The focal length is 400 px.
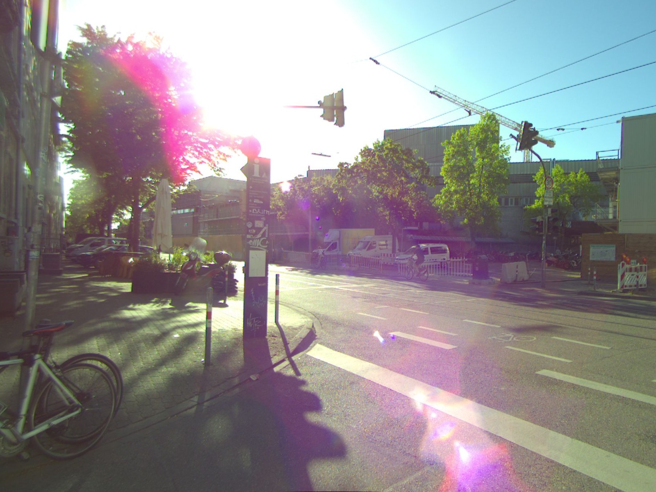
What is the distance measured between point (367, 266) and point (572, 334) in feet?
78.3

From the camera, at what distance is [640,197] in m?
21.8

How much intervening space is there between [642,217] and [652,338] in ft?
61.8

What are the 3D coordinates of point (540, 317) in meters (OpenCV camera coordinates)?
(4.83, 1.56, 9.06)

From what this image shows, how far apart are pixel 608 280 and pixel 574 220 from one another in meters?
40.6

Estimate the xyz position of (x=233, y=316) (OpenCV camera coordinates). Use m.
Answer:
(-1.90, 1.37, 8.19)

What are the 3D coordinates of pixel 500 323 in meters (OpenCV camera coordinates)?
(3.49, 1.51, 8.07)

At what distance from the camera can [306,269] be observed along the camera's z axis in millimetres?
25472

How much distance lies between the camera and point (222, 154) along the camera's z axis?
22.1 m

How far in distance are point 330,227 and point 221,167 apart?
18850mm

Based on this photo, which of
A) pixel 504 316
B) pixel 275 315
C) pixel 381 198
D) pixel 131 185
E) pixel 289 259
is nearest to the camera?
pixel 275 315

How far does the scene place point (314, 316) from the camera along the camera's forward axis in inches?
365

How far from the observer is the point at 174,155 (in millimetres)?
22692

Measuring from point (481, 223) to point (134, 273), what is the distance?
129ft

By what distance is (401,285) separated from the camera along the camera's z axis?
16.1m

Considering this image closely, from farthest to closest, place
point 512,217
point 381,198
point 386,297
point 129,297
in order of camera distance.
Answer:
point 512,217 > point 381,198 > point 386,297 > point 129,297

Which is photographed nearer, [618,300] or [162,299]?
[162,299]

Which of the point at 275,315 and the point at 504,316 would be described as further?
the point at 504,316

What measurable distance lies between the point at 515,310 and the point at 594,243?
1589 centimetres

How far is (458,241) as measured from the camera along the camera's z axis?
181ft

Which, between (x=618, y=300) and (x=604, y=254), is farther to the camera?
(x=604, y=254)

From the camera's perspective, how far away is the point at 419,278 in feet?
66.2

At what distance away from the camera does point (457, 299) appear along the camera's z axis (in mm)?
12032
